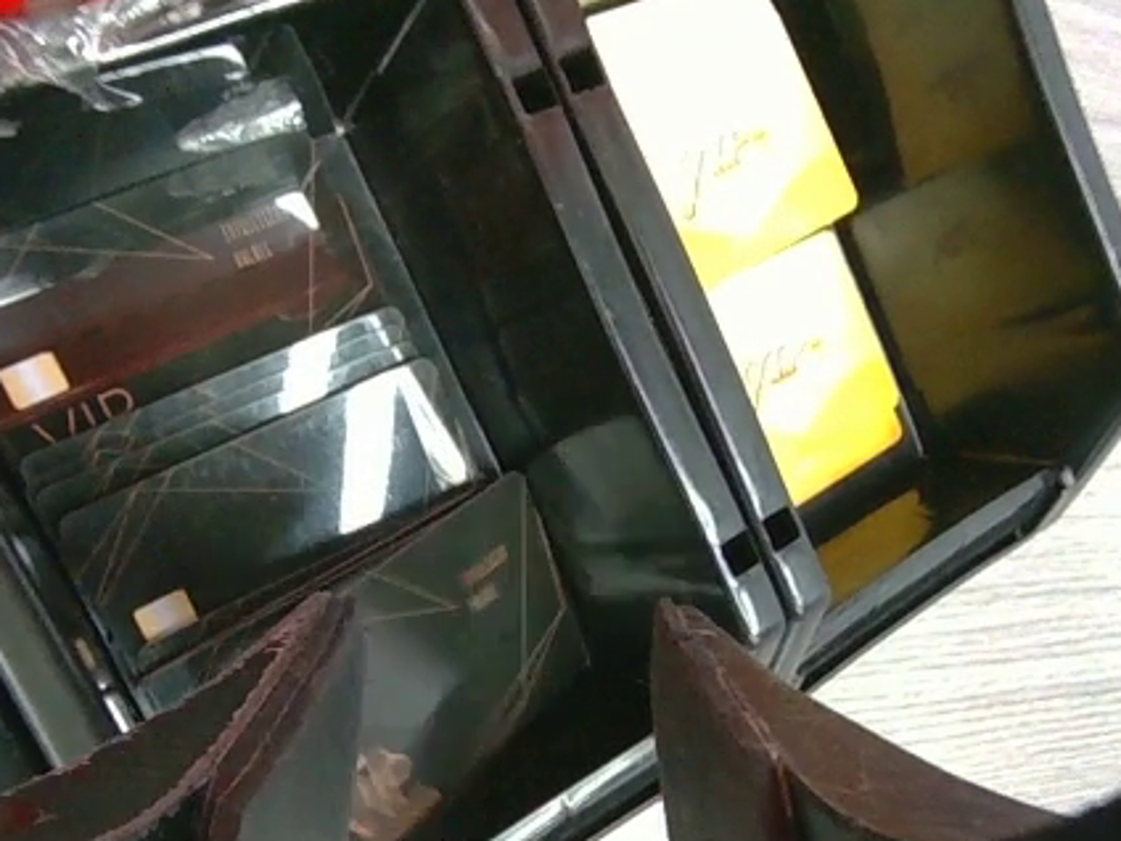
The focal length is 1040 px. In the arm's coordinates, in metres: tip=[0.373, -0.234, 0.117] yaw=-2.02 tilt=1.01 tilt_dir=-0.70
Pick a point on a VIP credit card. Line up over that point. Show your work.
VIP credit card: at (352, 466)
Spot straight below the gripper: (362, 617)
Gap right in the picture ≈ -0.003 m
Gap up in the picture ≈ 0.033 m
Picture right, in the arm's axes = (cos(yaw), sin(yaw)) = (cos(-2.02), sin(-2.02)) = (-0.434, -0.901)
Picture up, in the arm's axes = (-sin(yaw), cos(yaw)) = (0.901, -0.434)
Move = gap right × picture right + gap up × picture up = -0.003 × (-0.434, -0.901) + 0.033 × (0.901, -0.434) = (0.031, -0.012) m
Goal = tip + move = (0.373, -0.234) + (0.031, -0.012) = (0.404, -0.246) m
Distance to move = √(0.031² + (-0.012)²) = 0.033 m
Lined up to begin with (within 0.02 m)? 0.033 ≥ 0.02, so no
